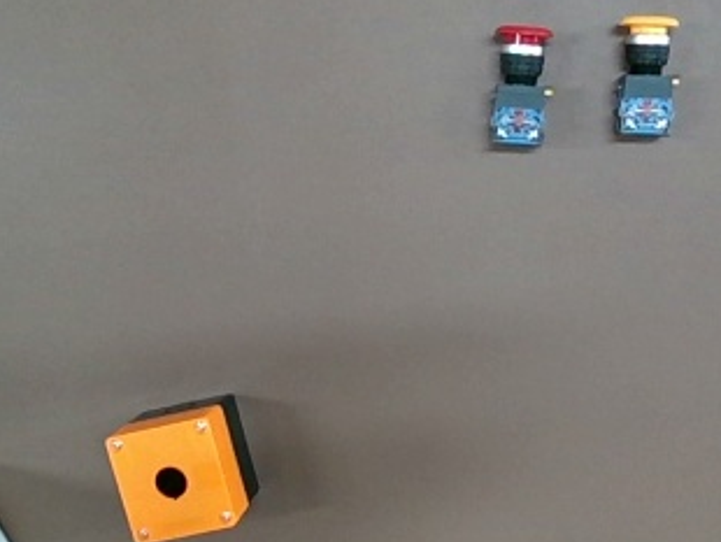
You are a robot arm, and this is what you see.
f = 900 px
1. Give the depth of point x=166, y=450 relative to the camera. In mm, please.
615
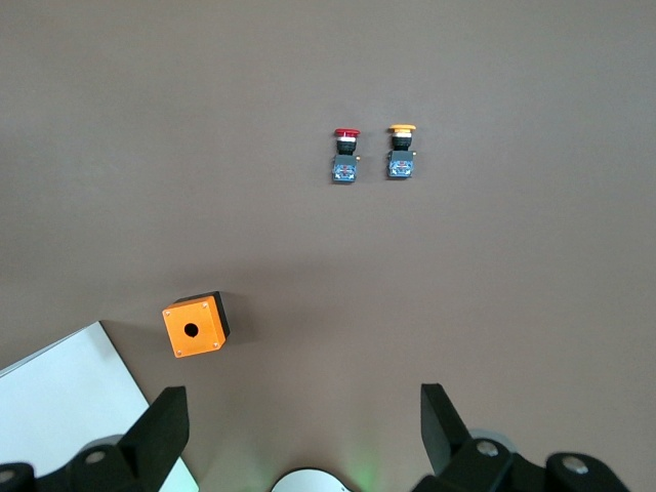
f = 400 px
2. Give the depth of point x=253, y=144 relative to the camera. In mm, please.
614
